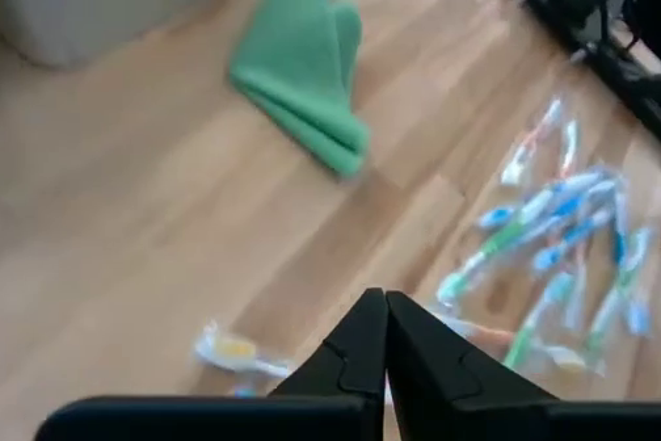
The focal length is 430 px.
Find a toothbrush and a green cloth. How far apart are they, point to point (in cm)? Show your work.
Toothbrush: pixel (556, 293), depth ≈ 38.7 cm
Green cloth: pixel (291, 67), depth ≈ 34.0 cm
Gap across the image ≈ 30.2 cm
Depth gap = 38.7 - 34.0 = 4.7 cm
Distance = sqrt(gap across the image^2 + depth gap^2) = sqrt(30.2^2 + 4.7^2) = 30.6 cm
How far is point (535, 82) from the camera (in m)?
0.502
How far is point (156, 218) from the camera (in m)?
0.271
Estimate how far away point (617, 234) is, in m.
0.452
